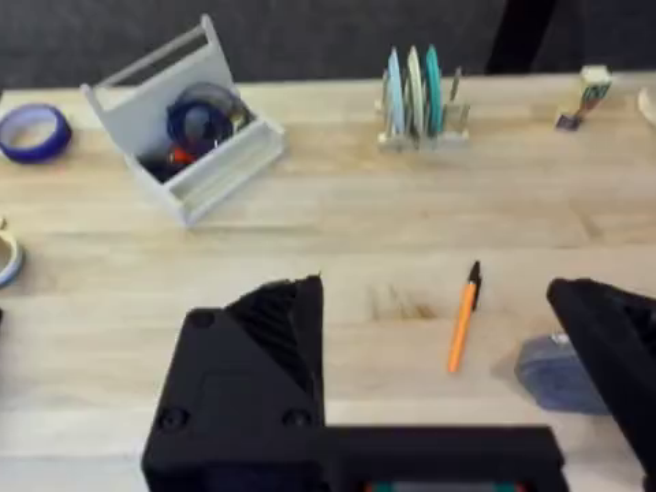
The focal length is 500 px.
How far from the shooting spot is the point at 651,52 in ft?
5.18

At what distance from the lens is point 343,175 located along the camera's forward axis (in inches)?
26.99

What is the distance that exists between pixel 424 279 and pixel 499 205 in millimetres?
153

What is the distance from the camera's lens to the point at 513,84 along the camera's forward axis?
778mm

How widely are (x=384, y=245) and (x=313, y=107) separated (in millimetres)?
263

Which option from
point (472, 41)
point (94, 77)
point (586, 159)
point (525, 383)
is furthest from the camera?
point (94, 77)

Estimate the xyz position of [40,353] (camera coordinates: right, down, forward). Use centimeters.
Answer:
(-32.6, 12.2, 56.0)

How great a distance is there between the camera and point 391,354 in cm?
55.5

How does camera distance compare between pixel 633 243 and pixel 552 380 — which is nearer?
pixel 552 380

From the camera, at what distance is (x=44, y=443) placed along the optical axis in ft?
1.68

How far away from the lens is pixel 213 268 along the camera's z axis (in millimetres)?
612

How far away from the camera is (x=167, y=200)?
61.9 cm

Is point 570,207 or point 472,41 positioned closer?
point 570,207

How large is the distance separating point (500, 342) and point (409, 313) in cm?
10.6

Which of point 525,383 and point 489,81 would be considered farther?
point 489,81

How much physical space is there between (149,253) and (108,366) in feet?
0.48

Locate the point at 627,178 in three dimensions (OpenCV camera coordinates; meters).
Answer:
(0.406, -0.091, 0.678)

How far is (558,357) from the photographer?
476mm

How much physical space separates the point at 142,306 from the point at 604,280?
0.55 metres

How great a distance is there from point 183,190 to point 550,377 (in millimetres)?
477

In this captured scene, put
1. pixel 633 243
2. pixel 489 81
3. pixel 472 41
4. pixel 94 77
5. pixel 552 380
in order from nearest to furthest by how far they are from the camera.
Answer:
pixel 552 380 → pixel 633 243 → pixel 489 81 → pixel 472 41 → pixel 94 77

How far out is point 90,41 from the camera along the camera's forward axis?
5.464ft

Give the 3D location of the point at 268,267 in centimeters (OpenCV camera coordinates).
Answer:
(-7.3, 2.6, 61.3)
